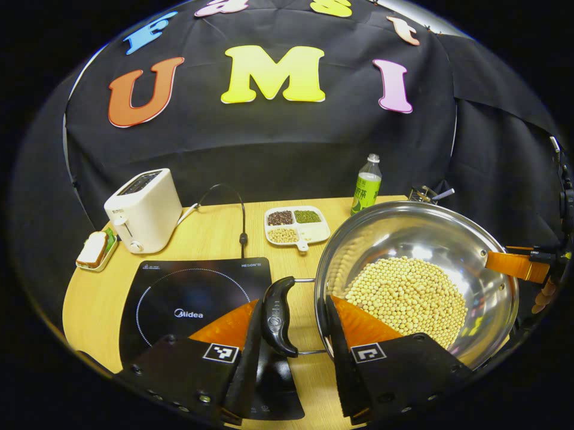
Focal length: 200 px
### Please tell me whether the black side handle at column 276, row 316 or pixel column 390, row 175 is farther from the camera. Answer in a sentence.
Ranking the black side handle at column 276, row 316 and pixel column 390, row 175 by depth, the farther comes out as pixel column 390, row 175.

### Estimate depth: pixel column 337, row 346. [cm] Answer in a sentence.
Relative to the camera, pixel column 337, row 346 sits at a depth of 7.0 centimeters.

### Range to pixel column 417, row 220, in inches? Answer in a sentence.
Looking through the camera, pixel column 417, row 220 is about 8.9 inches away.

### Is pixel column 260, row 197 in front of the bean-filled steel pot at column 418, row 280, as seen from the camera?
No

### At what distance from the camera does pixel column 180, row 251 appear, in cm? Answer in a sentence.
The camera is separated from pixel column 180, row 251 by 39.5 centimeters.

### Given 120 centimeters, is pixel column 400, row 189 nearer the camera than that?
Yes

